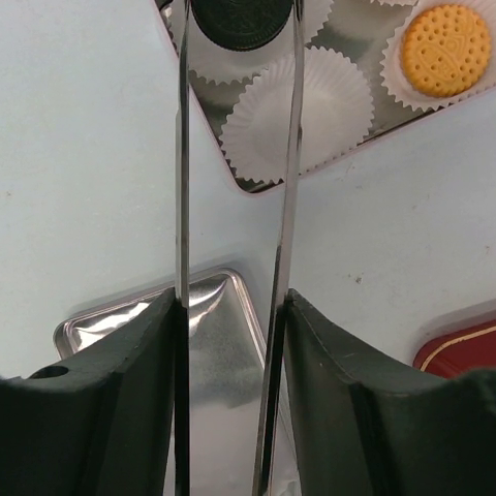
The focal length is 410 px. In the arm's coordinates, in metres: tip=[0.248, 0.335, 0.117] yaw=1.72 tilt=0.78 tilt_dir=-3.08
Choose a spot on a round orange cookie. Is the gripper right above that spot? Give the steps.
Round orange cookie: pixel (446, 49)
Spot straight below the gripper: (218, 259)
Error right in the picture ≈ 0.126 m
Error up in the picture ≈ 0.118 m
Picture right, in the arm's axes = (cos(yaw), sin(yaw)) = (cos(1.72), sin(1.72)) = (-0.149, 0.989)
Picture up, in the arm's axes = (-sin(yaw), cos(yaw)) = (-0.989, -0.149)
Move = error right * picture right + error up * picture up = 0.126 * (-0.149, 0.989) + 0.118 * (-0.989, -0.149) = (-0.135, 0.107) m
New position = tip + move = (0.248, 0.335) + (-0.135, 0.107) = (0.113, 0.442) m
Length of the move = sqrt((-0.135)^2 + 0.107^2) = 0.172 m
Lined up (within 0.02 m)? 0.172 >= 0.02, so no
